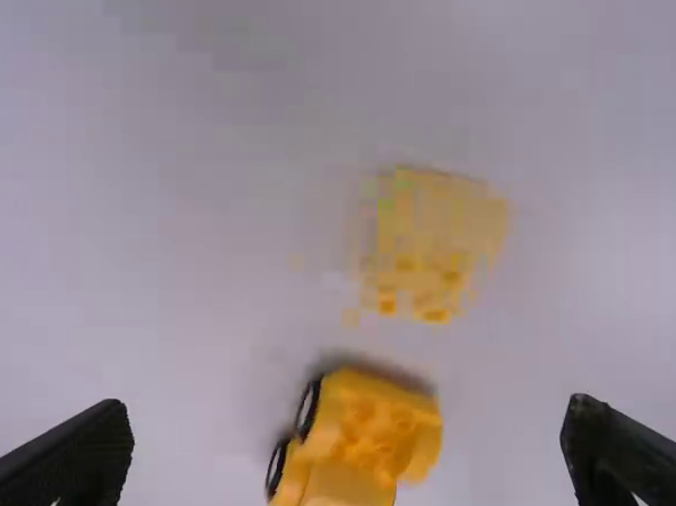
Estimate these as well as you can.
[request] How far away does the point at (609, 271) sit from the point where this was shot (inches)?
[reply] 6.7 in
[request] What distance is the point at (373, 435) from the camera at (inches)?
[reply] 7.6 in
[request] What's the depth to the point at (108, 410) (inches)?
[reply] 3.5 in
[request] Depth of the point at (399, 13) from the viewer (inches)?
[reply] 5.1 in
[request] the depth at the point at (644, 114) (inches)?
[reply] 5.5 in
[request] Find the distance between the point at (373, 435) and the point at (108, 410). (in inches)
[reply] 5.2 in
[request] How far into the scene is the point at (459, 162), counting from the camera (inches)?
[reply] 5.9 in
